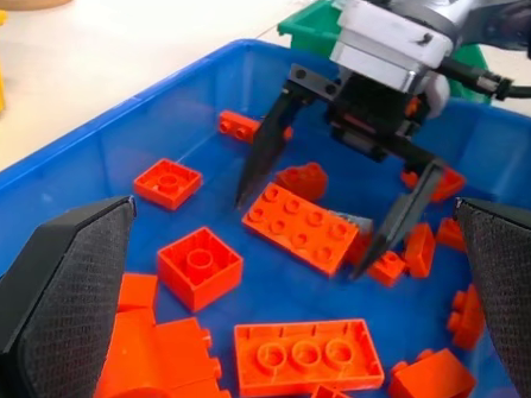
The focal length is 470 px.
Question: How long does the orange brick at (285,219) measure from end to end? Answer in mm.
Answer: Approx. 58 mm

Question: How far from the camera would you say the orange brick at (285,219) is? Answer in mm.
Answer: Approx. 260 mm

